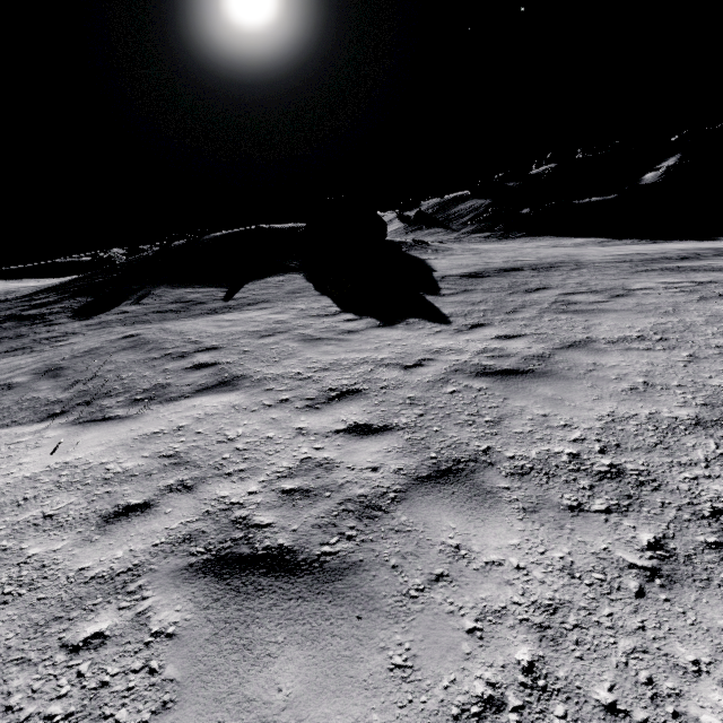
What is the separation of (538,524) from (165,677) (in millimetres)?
2489

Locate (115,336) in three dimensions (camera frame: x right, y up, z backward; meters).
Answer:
(-6.75, 0.70, -9.94)

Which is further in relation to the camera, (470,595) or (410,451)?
(410,451)

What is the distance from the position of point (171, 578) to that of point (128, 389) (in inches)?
195

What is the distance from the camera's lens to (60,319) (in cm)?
1473

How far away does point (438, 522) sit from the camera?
276 centimetres

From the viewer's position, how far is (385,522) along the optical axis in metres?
2.78

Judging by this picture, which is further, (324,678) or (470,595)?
(470,595)

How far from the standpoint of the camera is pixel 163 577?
241 centimetres

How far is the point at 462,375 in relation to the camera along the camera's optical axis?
5344 millimetres

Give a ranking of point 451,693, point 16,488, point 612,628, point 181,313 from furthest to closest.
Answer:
point 181,313 → point 16,488 → point 612,628 → point 451,693

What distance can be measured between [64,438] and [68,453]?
0.75 m

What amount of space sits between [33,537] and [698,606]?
452 cm

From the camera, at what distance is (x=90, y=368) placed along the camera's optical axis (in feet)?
25.0

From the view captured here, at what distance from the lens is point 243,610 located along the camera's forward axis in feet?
7.13

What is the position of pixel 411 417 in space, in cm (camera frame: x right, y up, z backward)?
(60, -67, -435)

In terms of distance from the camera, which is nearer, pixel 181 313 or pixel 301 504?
pixel 301 504

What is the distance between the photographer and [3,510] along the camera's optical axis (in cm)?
314

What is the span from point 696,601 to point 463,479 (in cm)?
156

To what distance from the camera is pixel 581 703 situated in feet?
5.43

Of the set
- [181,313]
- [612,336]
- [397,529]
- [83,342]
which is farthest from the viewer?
[181,313]

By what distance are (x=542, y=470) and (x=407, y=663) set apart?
205 centimetres

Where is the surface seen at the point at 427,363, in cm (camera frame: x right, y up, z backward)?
(109, -3, -596)
